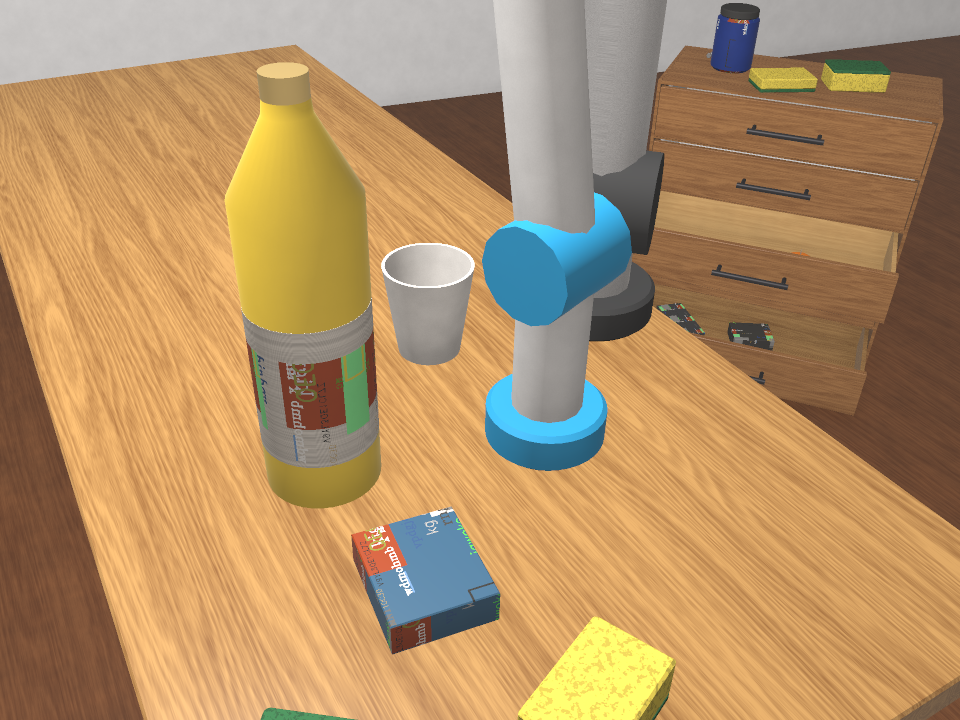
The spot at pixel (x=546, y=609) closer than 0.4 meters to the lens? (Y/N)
N

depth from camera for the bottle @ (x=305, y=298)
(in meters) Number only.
0.58

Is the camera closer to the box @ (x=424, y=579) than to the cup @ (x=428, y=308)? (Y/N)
Y

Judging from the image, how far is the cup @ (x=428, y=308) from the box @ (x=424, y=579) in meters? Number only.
0.27

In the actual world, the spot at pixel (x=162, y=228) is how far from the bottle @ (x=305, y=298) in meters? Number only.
0.54

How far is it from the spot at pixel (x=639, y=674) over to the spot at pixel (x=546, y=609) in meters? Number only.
0.10

